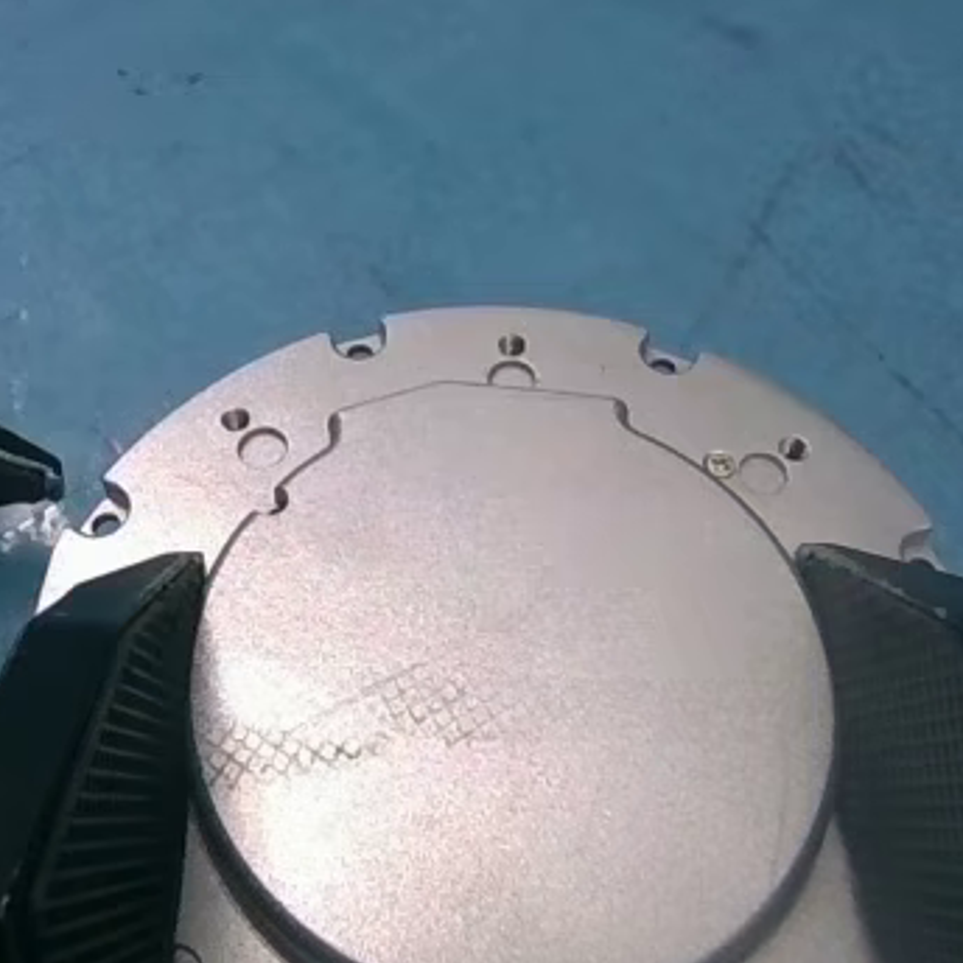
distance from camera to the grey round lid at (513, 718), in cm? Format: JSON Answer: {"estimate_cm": 9.5}
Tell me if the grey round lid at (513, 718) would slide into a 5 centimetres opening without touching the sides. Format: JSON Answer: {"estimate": false}
